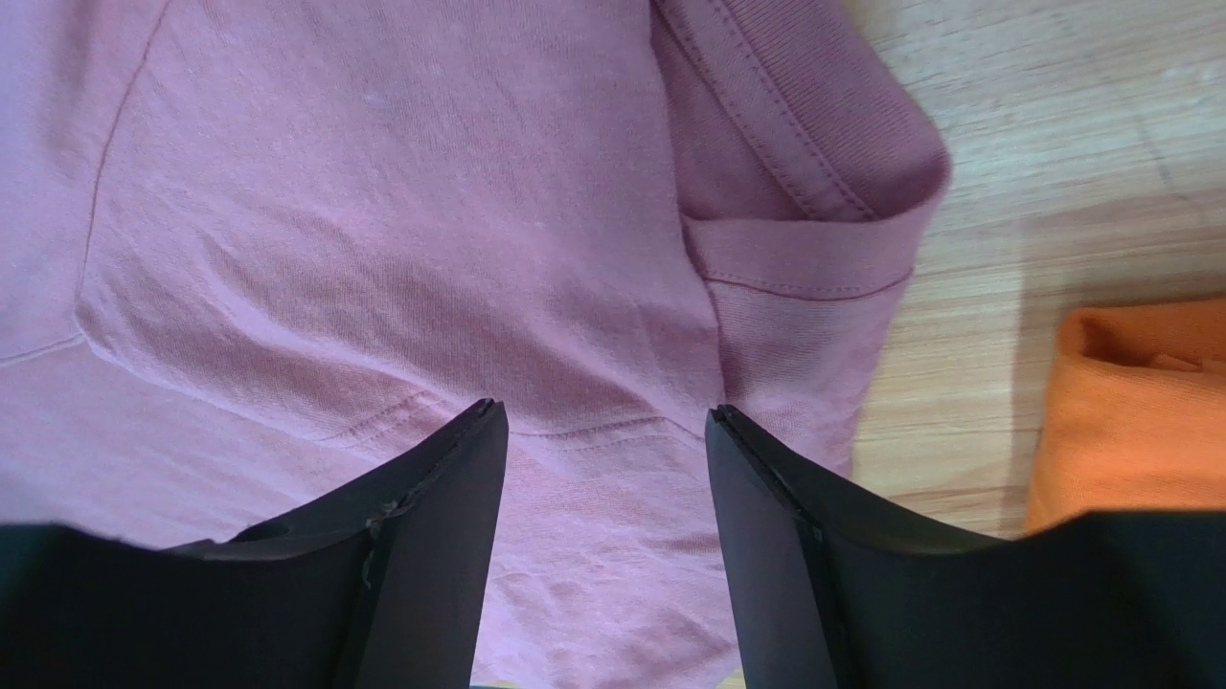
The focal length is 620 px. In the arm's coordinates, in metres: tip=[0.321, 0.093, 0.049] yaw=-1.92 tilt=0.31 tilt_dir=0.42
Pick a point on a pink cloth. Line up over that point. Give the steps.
Pink cloth: pixel (376, 211)
Spot straight below the gripper: (623, 347)
Gap right in the image ≈ -0.070 m
Gap up in the image ≈ 0.031 m
Image right, in the arm's axes = (cos(yaw), sin(yaw)) = (cos(-1.92), sin(-1.92)) = (-0.342, -0.940)
Image up, in the arm's axes = (-sin(yaw), cos(yaw)) = (0.940, -0.342)
Move = gap right · image right + gap up · image up = -0.070 · (-0.342, -0.940) + 0.031 · (0.940, -0.342) = (0.053, 0.055) m
Target = tip + move = (0.321, 0.093) + (0.053, 0.055) = (0.374, 0.148) m
Length of the move = √(0.053² + 0.055²) = 0.076 m
Already lined up (within 0.02 m)? 0.076 ≥ 0.02, so no
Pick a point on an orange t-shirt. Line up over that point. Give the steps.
Orange t-shirt: pixel (1134, 429)
Spot straight below the gripper: (623, 347)
Gap right in the image ≈ 0.113 m
Gap up in the image ≈ 0.011 m, ignoring height (the point only appears below the landing spot because of the viewpoint)
Image right, in the arm's axes = (cos(yaw), sin(yaw)) = (cos(-1.92), sin(-1.92)) = (-0.342, -0.940)
Image up, in the arm's axes = (-sin(yaw), cos(yaw)) = (0.940, -0.342)
Move = gap right · image right + gap up · image up = 0.113 · (-0.342, -0.940) + 0.011 · (0.940, -0.342) = (-0.028, -0.110) m
Target = tip + move = (0.321, 0.093) + (-0.028, -0.110) = (0.293, -0.017) m
Length of the move = √((-0.028)² + (-0.110)²) = 0.114 m
Already lined up (within 0.02 m)? 0.114 ≥ 0.02, so no
